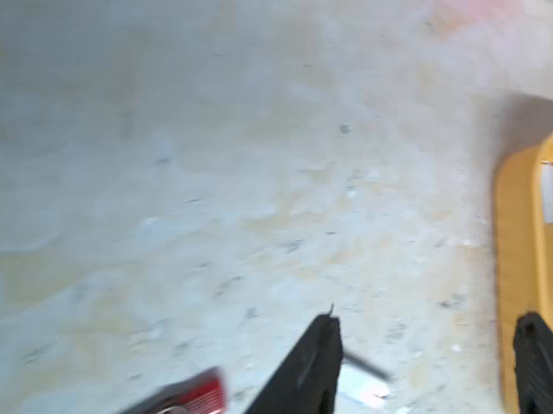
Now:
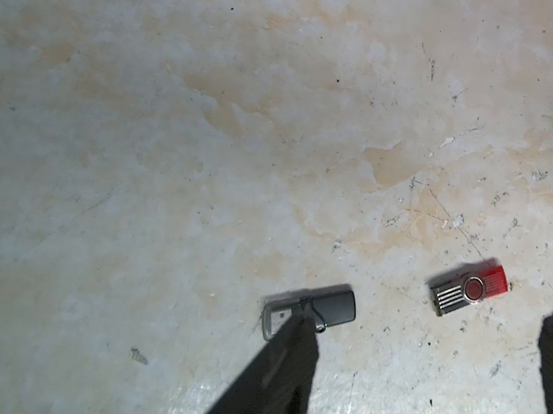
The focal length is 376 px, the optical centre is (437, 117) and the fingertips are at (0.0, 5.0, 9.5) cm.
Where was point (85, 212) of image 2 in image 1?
out of view
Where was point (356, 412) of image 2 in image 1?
out of view
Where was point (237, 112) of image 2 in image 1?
out of view
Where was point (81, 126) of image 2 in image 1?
out of view
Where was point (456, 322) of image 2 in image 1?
out of view
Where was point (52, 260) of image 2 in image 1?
out of view
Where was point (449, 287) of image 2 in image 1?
out of view
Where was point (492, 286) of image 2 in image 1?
[201, 410]
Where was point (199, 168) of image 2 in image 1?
out of view
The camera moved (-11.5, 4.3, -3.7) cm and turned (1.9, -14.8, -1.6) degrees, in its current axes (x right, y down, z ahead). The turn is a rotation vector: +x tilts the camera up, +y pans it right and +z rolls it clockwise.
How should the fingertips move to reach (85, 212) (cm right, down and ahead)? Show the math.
Same point in image 1: out of view, so can't triangulate
Estimated depth: about 21.2 cm
Right of the camera: about -19.8 cm
Down from the camera: about 5.0 cm
Offset = (right, down, depth) - fingertips = (-19.8, 5.0, 21.2) - (0.0, 5.0, 9.5) = (-19.8, 0.0, 11.7) cm
Between the fingers? no
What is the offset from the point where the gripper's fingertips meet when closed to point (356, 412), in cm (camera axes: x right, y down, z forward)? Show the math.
Same point in image 1: out of view, so can't triangulate
Estimated depth: about 23.0 cm
Right of the camera: about -4.9 cm
Down from the camera: about 16.9 cm
Offset = (right, down, depth) - fingertips = (-4.9, 16.9, 23.0) - (0.0, 5.0, 9.5) = (-4.9, 11.9, 13.5) cm
Between the fingers? no
